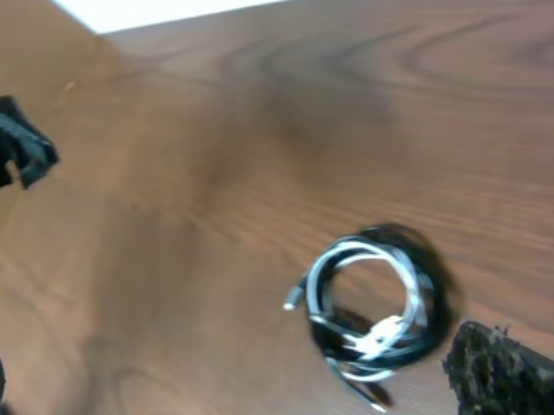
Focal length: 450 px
Tell me the distance between the camera and the point at column 244, row 326. Tell me briefly. 47.2 centimeters.
Which is the more faraway one, the point at column 441, row 357 or the point at column 80, row 318? Answer in a sentence. The point at column 80, row 318, it's more distant.
the depth at the point at column 264, row 379? Answer in a sentence. It's 43.5 centimeters away.
how far is it the point at column 80, row 318 to the point at column 198, row 356
Answer in a sentence. I get 26.1 centimeters.
At what distance from the camera does the point at column 215, row 132 appear? Tell me briefly. Somewhere near 62.0 centimeters.
The point at column 441, row 357 is how far from the point at column 215, row 132? Answer in a sentence. It's about 40.1 centimeters.
What's the range from the camera to the point at column 198, row 356? Tell me briefly. Depth: 49.0 centimeters.
How far apart, point to point, are the point at column 264, row 379 and the point at column 244, row 326? Tell me briefly. Just about 6.1 centimeters.
